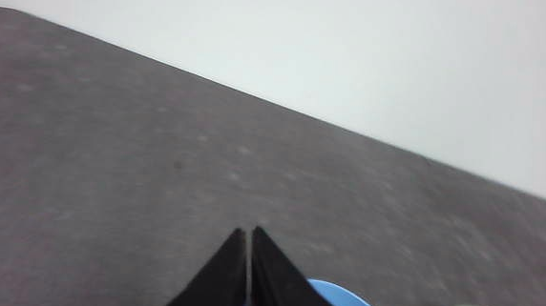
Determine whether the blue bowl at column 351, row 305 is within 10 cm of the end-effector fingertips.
no
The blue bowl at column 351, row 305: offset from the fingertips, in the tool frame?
right by 9.4 cm, then down by 21.7 cm, then forward by 21.8 cm
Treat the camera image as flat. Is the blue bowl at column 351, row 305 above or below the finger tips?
below
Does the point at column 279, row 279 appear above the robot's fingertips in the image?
no
